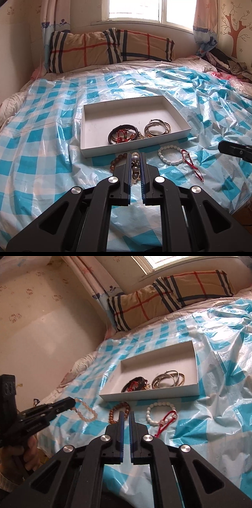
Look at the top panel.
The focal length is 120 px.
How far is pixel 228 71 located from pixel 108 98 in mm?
1309

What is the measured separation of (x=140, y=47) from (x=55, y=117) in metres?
0.932

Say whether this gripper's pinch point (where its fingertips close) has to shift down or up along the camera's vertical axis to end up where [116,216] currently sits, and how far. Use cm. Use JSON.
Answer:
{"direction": "down", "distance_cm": 10.1}

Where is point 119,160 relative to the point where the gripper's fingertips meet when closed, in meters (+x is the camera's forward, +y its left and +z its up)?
(0.134, 0.022, -0.043)

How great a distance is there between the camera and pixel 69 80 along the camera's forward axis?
2.297ft

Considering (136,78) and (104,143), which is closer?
(104,143)

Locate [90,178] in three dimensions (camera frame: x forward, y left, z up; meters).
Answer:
(0.206, 0.070, -0.100)

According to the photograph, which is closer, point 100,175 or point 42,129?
point 100,175

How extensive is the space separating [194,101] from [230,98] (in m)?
0.295

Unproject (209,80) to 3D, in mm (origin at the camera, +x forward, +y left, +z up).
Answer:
(587, -529, 296)

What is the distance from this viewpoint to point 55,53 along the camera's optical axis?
71.8cm

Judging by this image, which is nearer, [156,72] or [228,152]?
[228,152]

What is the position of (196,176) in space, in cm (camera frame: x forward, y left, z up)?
(19.7, -14.2, -10.3)

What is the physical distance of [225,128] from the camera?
304 mm

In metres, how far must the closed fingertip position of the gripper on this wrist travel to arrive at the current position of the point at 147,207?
0.096

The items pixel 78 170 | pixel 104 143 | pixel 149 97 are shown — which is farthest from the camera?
pixel 149 97

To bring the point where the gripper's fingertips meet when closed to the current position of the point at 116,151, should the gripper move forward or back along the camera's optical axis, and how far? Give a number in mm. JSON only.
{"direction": "forward", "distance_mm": 145}

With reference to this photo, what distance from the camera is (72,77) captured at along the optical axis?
0.754 metres

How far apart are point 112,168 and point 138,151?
7.7 centimetres

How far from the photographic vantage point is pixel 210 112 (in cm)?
35.9

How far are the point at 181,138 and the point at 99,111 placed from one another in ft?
0.896

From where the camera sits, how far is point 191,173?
206 millimetres

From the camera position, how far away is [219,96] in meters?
0.463

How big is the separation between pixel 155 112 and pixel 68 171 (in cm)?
32.5

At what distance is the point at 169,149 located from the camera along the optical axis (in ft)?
0.936

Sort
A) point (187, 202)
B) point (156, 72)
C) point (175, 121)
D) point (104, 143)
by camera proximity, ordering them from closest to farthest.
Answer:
1. point (187, 202)
2. point (104, 143)
3. point (175, 121)
4. point (156, 72)

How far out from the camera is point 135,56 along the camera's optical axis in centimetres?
92.8
